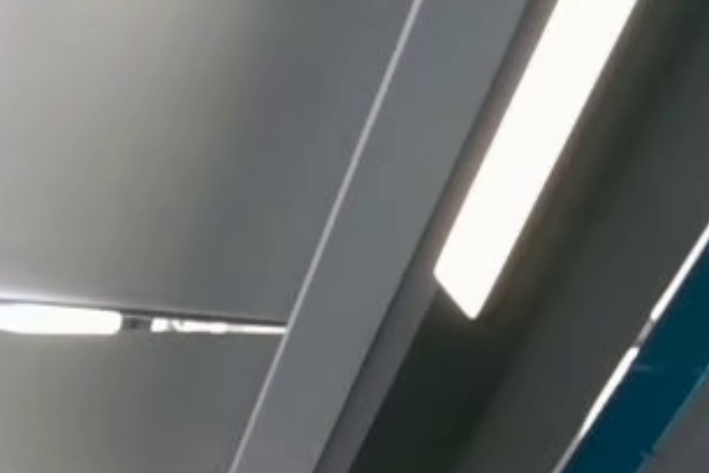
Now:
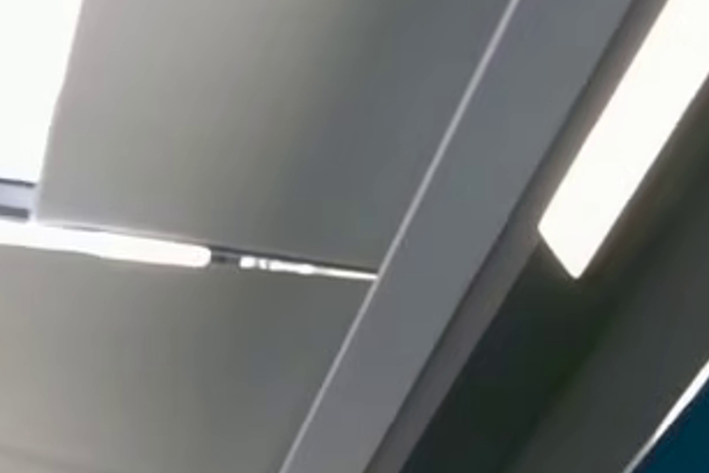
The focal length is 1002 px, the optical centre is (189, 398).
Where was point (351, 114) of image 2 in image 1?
[247, 174]
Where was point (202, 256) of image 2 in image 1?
[114, 322]
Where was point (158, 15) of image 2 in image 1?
[52, 89]
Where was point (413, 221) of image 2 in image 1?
[317, 273]
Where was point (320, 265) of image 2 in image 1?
[232, 322]
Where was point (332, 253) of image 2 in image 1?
[242, 309]
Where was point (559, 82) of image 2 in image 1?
[443, 133]
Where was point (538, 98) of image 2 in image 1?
[425, 149]
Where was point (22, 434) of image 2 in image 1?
out of view
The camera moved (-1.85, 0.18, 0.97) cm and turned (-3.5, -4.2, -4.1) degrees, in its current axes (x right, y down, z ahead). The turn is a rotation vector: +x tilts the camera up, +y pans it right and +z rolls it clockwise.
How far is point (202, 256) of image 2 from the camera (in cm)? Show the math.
Match in image 1: (114, 322)
Lens distortion: small
Corrected for the turn = (114, 322) rotated by (3.5, 4.2, 4.1) degrees = (195, 258)
Parallax in x = 195 − 202 = -7 px, too small to triangulate
Depth by eye ≈ 243.8 cm
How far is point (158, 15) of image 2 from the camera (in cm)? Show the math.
Match in image 1: (52, 89)
Lens distortion: small
Corrected for the turn = (52, 89) rotated by (3.5, 4.2, 4.1) degrees = (149, 16)
Parallax in x = 149 − 158 = -9 px, too small to triangulate
Depth by eye ≈ 199.9 cm
